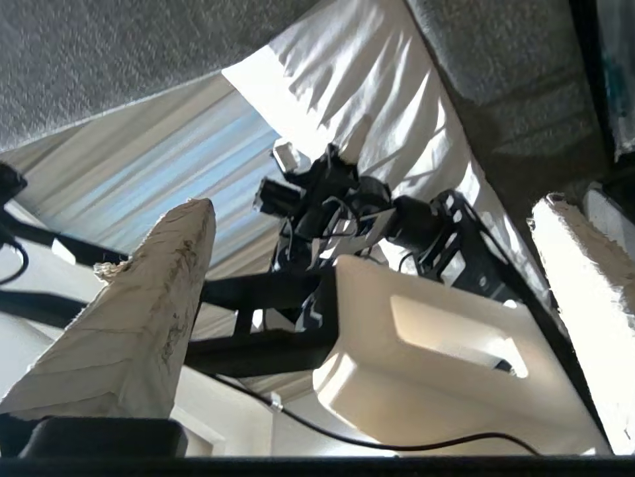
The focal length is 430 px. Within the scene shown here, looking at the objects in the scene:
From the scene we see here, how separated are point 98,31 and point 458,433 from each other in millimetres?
690

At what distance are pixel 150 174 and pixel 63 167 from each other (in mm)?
499

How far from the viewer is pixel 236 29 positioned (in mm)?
626

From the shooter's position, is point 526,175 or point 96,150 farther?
point 96,150

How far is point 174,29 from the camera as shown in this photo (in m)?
0.625

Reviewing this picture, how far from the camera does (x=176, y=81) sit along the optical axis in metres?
0.670

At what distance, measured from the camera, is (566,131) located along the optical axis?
28.95 inches

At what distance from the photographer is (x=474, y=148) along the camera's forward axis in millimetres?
761

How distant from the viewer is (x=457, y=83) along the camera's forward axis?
27.37 inches

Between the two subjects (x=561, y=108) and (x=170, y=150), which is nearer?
(x=561, y=108)

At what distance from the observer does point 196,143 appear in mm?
2504

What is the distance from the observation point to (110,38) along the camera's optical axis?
63.2 cm

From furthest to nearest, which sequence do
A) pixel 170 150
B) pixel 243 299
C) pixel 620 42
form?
pixel 170 150 > pixel 620 42 > pixel 243 299

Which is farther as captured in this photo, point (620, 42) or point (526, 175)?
point (526, 175)

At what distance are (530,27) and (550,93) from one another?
0.119 metres

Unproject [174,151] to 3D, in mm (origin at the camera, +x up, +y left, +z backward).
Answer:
(509, 837, -2546)

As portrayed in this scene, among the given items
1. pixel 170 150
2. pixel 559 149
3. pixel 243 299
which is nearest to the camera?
pixel 243 299

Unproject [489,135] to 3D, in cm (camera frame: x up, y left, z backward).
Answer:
(18.3, -30.6, -74.5)

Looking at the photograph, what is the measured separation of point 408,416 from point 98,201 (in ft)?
9.365

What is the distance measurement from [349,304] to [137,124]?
2.451m

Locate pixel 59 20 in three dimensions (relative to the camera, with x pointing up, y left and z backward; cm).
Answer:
(30.9, 36.4, -61.9)

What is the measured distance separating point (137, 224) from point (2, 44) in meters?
2.329

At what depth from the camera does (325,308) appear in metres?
0.361
